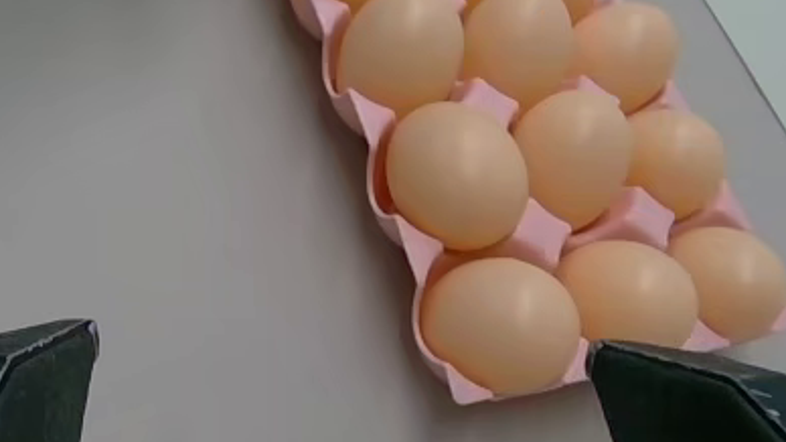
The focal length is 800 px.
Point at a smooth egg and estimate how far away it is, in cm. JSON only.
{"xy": [456, 175], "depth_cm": 23.5}
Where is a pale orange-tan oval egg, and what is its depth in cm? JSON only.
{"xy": [740, 276], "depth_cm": 25.5}
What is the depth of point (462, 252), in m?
0.246
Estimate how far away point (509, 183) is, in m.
0.237
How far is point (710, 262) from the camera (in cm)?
25.9
